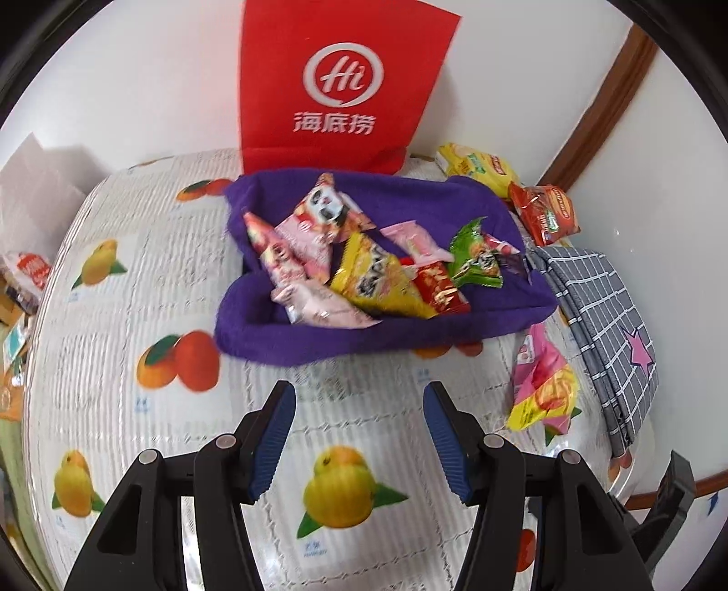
The distance from the camera to the spot at (x=399, y=410) comes out to 0.213 m.
Of the spot at (x=432, y=415) and the spot at (x=582, y=261), the one nearer the lens is the spot at (x=432, y=415).
The spot at (x=138, y=252) is at a depth of 0.230 m.
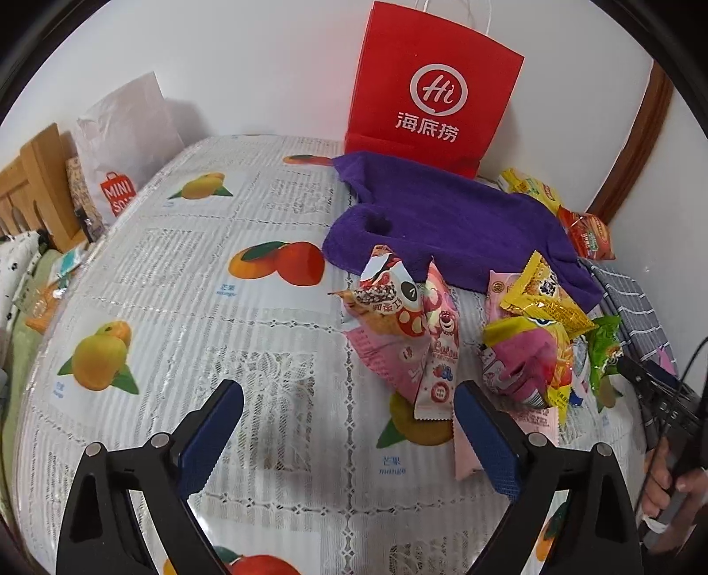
The distance from the camera to the spot at (x=454, y=317) comes out to 0.191 m.
Of the spot at (x=454, y=139) and the spot at (x=313, y=290), the one nearer the lens is the spot at (x=313, y=290).
The spot at (x=210, y=351) is at a depth of 0.164 m.
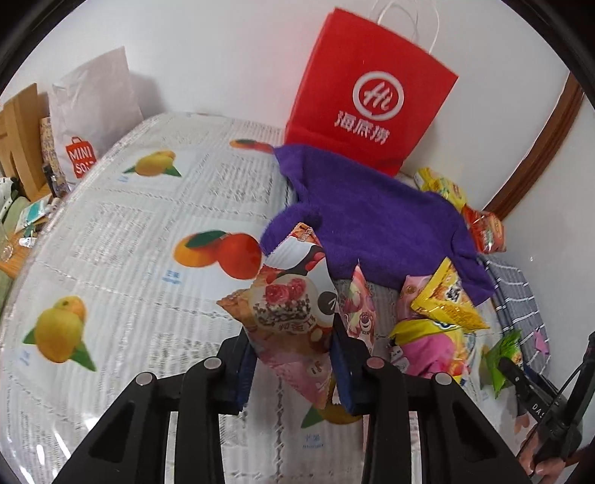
The distance from the camera to the spot at (x=419, y=235) comes out to 0.334 m.
Of the spot at (x=423, y=396) and the spot at (x=322, y=223), the one nearer the lens is the spot at (x=423, y=396).
The spot at (x=350, y=80) is at a depth of 0.280 m.
